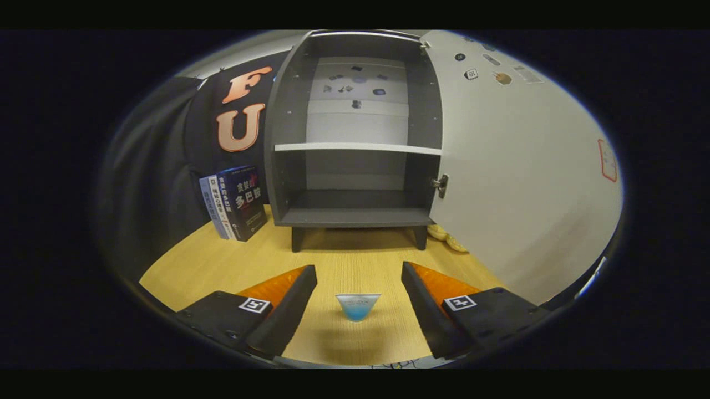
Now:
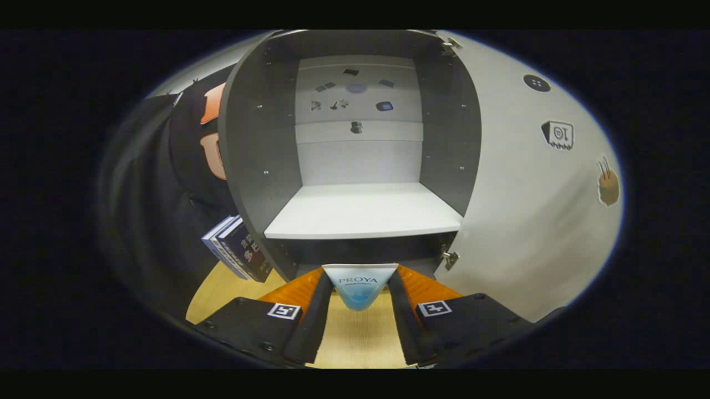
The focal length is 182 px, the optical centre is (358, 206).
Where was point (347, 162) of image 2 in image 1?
[346, 130]
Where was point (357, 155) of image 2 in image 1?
[355, 125]
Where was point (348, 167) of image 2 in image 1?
[347, 134]
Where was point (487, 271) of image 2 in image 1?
[475, 176]
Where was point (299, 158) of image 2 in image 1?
[307, 124]
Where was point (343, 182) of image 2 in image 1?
[341, 147]
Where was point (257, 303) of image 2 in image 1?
on the gripper
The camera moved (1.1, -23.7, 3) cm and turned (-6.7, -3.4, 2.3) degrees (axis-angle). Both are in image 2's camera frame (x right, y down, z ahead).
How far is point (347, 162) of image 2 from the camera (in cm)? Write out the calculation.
In image 1: (346, 130)
Lens distortion: too large to triangulate
Depth by eye ≈ 55.1 cm
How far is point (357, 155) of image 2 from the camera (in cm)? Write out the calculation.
In image 1: (355, 125)
Lens distortion: too large to triangulate
Depth by eye ≈ 54.3 cm
